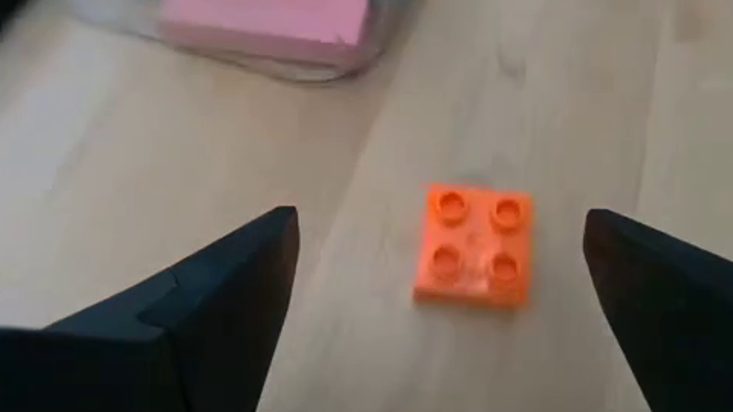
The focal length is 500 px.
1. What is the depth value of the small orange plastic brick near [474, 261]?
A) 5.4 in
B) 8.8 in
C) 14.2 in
A
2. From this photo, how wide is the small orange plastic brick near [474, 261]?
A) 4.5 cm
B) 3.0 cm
B
